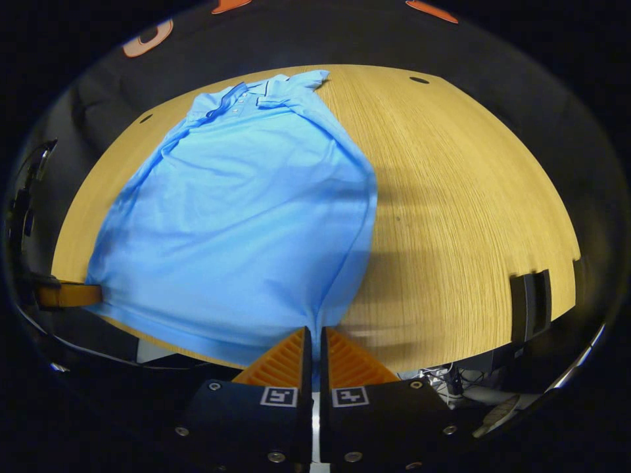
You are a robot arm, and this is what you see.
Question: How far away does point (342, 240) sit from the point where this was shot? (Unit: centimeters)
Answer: ~15.5 centimeters.

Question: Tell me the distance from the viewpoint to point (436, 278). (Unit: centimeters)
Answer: ~13.7 centimeters.

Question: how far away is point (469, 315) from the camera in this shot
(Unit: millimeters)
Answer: ~120 millimeters.

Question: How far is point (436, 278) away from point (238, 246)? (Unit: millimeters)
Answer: ~155 millimeters.

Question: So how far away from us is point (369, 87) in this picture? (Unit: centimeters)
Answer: ~29.4 centimeters.

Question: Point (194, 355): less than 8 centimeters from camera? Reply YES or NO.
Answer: NO.

